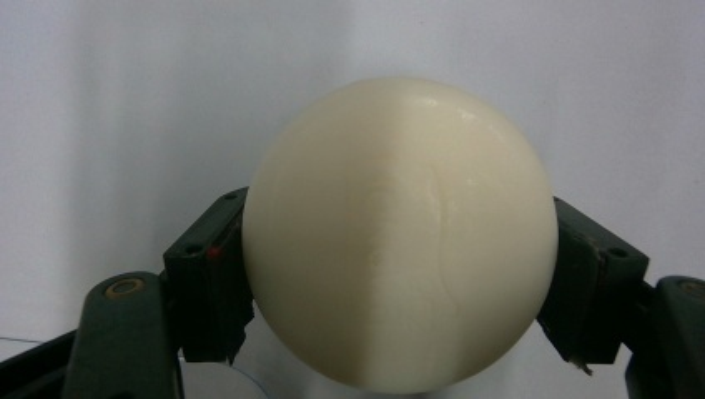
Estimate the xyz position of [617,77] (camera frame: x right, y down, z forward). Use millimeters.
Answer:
(75, -35, 101)

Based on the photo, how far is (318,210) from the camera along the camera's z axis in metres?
0.067

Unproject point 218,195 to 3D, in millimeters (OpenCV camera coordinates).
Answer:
(-40, -1, 107)

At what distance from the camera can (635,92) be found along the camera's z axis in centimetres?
10.1

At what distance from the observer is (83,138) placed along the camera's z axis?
10.5 cm

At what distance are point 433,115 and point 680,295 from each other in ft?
0.170

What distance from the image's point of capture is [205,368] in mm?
103

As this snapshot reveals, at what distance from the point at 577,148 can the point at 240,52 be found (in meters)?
0.100

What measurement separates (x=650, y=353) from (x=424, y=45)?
0.086m

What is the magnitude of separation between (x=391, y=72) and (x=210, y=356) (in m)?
0.083

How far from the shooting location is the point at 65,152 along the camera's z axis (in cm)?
10.6

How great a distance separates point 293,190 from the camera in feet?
0.224

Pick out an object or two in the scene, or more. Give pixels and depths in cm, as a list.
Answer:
- cream-white ball [399,233]: 6.5 cm

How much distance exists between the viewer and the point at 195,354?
2.81 inches

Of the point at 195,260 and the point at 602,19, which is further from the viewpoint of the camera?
the point at 602,19

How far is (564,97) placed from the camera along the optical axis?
102mm
